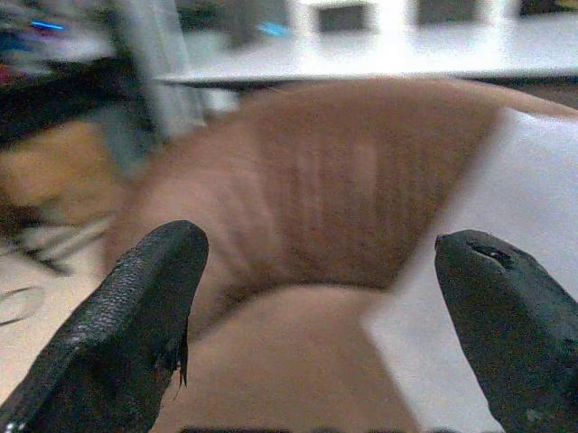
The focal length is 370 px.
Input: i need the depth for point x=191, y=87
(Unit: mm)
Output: 932mm
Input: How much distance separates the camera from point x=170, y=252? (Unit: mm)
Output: 78mm
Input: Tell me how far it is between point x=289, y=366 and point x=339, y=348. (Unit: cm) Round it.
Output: 8cm
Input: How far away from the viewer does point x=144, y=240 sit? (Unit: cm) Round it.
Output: 8cm
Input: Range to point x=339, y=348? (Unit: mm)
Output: 590mm
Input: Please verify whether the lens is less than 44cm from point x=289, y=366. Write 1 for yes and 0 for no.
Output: 0
